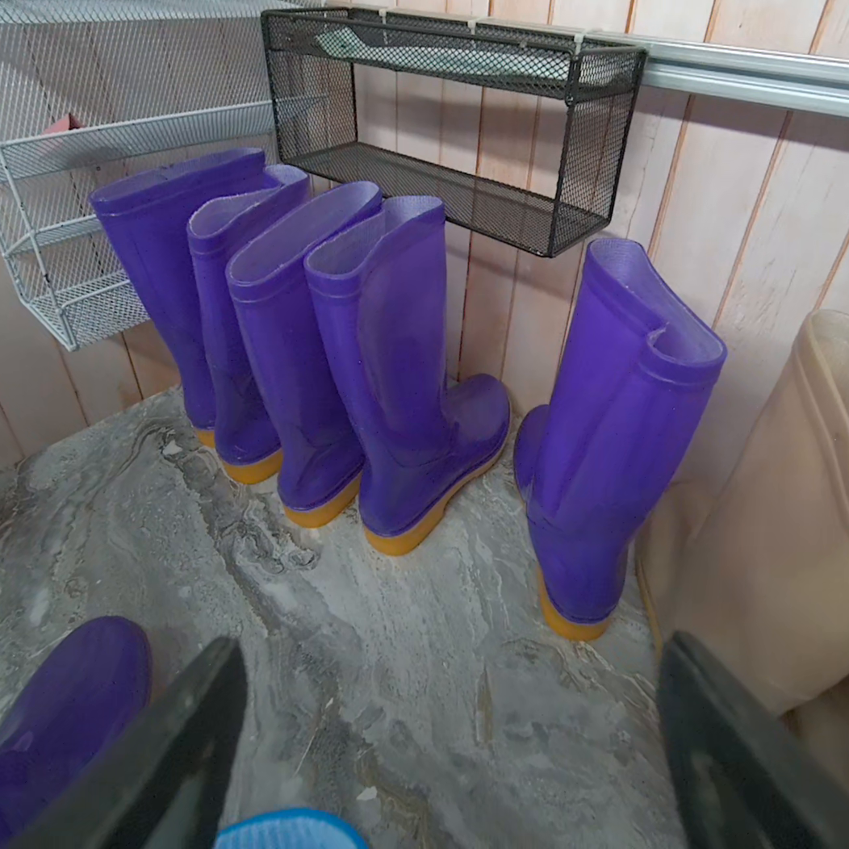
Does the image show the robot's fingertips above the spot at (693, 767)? Yes
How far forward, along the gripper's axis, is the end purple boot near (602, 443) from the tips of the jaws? 214 mm
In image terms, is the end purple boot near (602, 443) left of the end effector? No
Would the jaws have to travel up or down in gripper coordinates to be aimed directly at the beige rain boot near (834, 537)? Down
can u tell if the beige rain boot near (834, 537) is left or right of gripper Right
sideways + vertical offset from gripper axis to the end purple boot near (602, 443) 88 mm right; 104 mm down
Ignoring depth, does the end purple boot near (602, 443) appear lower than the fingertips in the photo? No
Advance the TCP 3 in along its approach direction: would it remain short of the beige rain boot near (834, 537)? Yes
